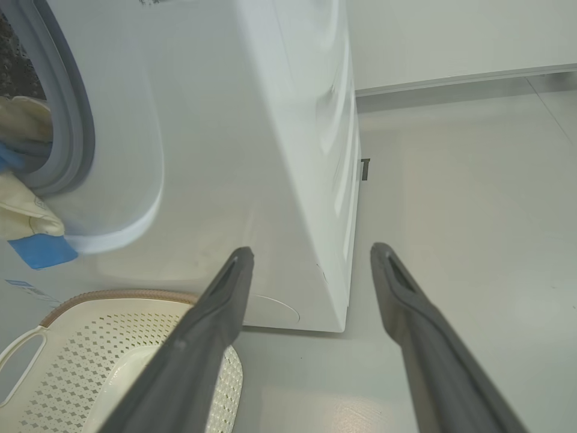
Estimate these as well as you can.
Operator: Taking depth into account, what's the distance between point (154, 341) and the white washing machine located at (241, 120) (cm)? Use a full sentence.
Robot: In the real scene, point (154, 341) and the white washing machine located at (241, 120) are separated by 47.4 cm, point to point.
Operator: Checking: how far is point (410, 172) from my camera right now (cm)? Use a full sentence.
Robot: From where the picture was taken, point (410, 172) is about 62.3 cm away.
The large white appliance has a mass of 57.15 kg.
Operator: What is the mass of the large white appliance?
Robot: The large white appliance has a mass of 57.15 kg.
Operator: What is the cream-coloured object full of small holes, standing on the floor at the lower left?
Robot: Basket
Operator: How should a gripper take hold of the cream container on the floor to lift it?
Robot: By its handle or rim
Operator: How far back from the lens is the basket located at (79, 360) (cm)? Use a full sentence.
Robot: The camera sees the basket located at (79, 360) at a depth of 47.5 cm.
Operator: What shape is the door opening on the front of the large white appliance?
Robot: The door opening is round.
